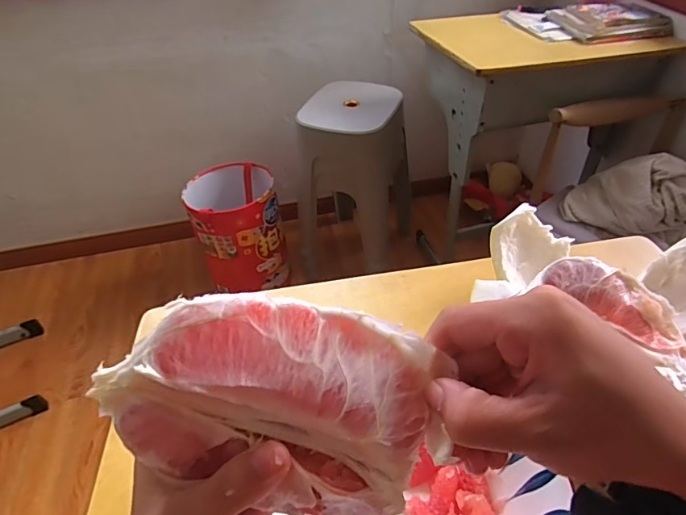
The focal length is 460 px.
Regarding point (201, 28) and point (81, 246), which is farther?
point (81, 246)

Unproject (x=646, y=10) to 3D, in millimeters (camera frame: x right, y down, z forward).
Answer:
(819, -660, 1124)

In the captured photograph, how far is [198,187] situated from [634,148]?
50.32 inches

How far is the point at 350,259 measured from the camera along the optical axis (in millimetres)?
1708

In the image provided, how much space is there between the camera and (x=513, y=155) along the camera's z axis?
6.391ft

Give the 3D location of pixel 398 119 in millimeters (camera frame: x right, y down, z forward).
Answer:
(172, -404, 1321)

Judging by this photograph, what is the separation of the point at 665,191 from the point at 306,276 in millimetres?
1081

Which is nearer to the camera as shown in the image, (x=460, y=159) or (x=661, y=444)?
(x=661, y=444)

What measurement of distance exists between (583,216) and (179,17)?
1242mm

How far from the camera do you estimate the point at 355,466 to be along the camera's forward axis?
18.4 centimetres

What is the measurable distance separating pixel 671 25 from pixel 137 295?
5.890ft

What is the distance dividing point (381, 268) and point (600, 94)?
0.82 meters

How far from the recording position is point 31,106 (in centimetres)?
143.1

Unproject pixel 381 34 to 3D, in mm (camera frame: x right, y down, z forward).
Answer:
(135, -721, 1464)

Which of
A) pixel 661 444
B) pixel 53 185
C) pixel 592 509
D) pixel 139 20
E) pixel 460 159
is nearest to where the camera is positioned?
pixel 661 444

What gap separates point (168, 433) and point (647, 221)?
3.724ft

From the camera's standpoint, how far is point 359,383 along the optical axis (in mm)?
185

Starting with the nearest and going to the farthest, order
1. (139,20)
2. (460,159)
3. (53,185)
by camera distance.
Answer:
(460,159) < (139,20) < (53,185)

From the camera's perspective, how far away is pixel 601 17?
1060mm

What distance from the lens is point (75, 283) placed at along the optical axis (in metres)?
1.67

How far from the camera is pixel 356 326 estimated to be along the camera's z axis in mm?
195

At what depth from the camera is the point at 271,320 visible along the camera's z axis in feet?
0.62

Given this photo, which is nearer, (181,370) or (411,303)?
(181,370)
